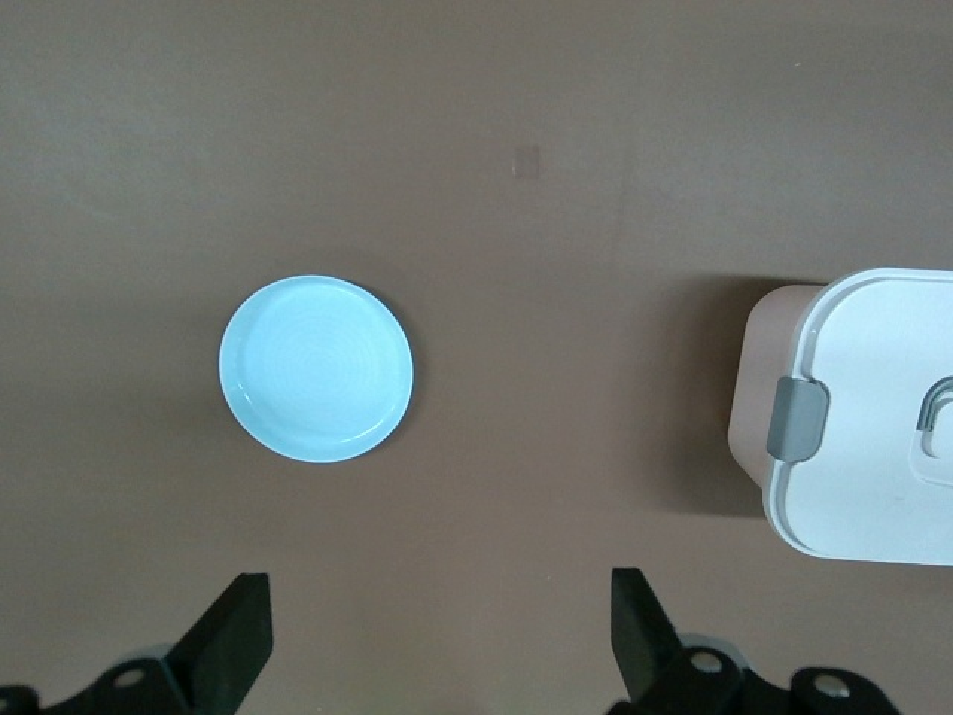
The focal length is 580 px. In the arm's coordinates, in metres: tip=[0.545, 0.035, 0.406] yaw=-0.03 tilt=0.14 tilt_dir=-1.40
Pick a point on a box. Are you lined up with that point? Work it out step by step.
Box: at (858, 417)
Going straight down, the gripper lands at: (458, 332)
Gap right in the image ~ 0.307 m
Gap up in the image ~ -0.049 m
Image right, in the arm's axes = (cos(yaw), sin(yaw)) = (cos(-0.03), sin(-0.03)) = (1.000, -0.030)
Image up, in the arm's axes = (-sin(yaw), cos(yaw)) = (0.030, 1.000)
Move = gap right * image right + gap up * image up = 0.307 * (1.000, -0.030) + (-0.049) * (0.030, 1.000) = (0.306, -0.058) m
Target = tip + move = (0.545, 0.035) + (0.306, -0.058) = (0.851, -0.023) m
Distance to move = sqrt(0.306**2 + (-0.058)**2) = 0.311 m
Lined up (within 0.02 m)? 0.311 >= 0.02, so no
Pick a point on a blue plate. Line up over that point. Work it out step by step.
Blue plate: at (319, 370)
Going straight down, the gripper lands at: (458, 332)
Gap right in the image ~ -0.138 m
Gap up in the image ~ -0.033 m
Image right, in the arm's axes = (cos(yaw), sin(yaw)) = (cos(-0.03), sin(-0.03)) = (1.000, -0.030)
Image up, in the arm's axes = (-sin(yaw), cos(yaw)) = (0.030, 1.000)
Move = gap right * image right + gap up * image up = -0.138 * (1.000, -0.030) + (-0.033) * (0.030, 1.000) = (-0.139, -0.029) m
Target = tip + move = (0.545, 0.035) + (-0.139, -0.029) = (0.406, 0.006) m
Distance to move = sqrt((-0.139)**2 + (-0.029)**2) = 0.142 m
Lined up before the move (within 0.02 m)? 0.142 >= 0.02, so no
